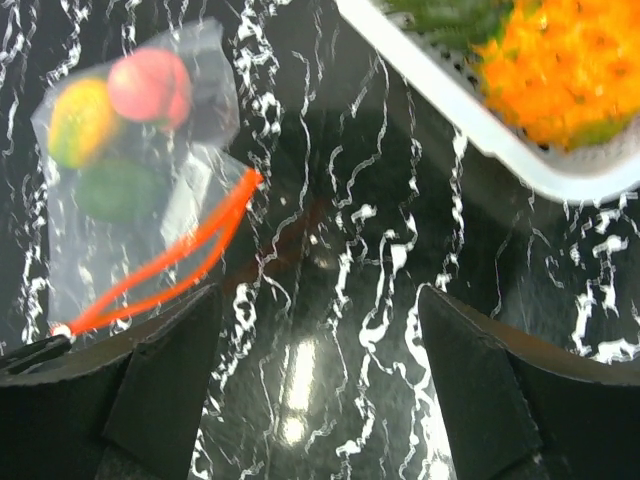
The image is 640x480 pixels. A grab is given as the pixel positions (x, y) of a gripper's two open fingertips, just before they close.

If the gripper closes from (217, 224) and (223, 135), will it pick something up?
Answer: No

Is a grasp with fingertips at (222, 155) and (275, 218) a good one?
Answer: No

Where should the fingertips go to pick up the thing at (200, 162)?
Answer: [[190, 192], [243, 237]]

